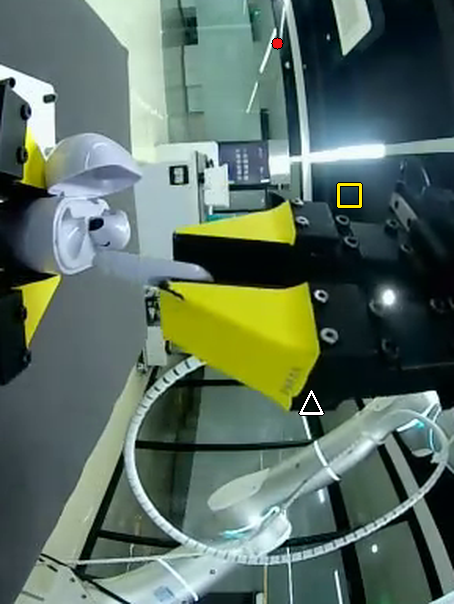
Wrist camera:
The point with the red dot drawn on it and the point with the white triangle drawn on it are 5.29 m apart.
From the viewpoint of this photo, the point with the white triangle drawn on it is 0.08 m away.
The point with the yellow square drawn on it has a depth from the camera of 3.59 m.
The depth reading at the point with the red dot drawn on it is 3.73 m.
